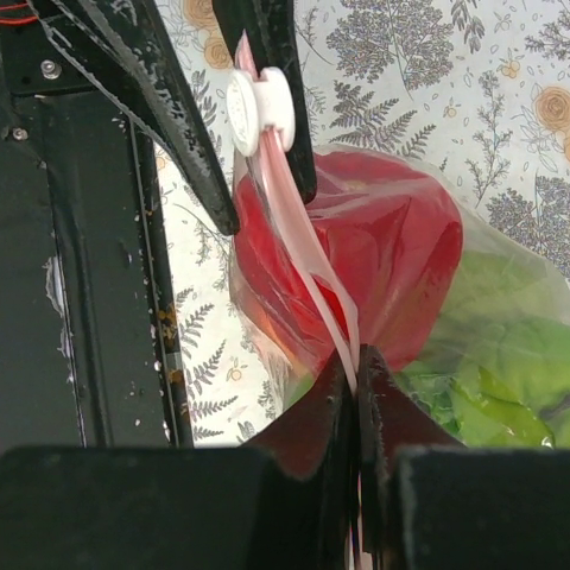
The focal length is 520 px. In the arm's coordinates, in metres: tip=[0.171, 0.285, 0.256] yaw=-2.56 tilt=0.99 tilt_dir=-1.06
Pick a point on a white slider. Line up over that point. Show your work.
White slider: pixel (259, 100)
Going straight down, the gripper lands at: (327, 351)
Gap right in the picture ≈ -0.025 m
Gap up in the picture ≈ 0.055 m
Picture right, in the arm's axes = (cos(yaw), sin(yaw)) = (cos(-2.56), sin(-2.56)) = (-0.836, -0.549)
Picture up, in the arm's axes = (-sin(yaw), cos(yaw)) = (0.549, -0.836)
Move = gap right × picture right + gap up × picture up = -0.025 × (-0.836, -0.549) + 0.055 × (0.549, -0.836) = (0.051, -0.032) m
New position = tip + move = (0.171, 0.285) + (0.051, -0.032) = (0.222, 0.253) m
Distance to move = √(0.051² + (-0.032)²) = 0.060 m
Lined up before moving (within 0.02 m)? 0.060 ≥ 0.02, so no
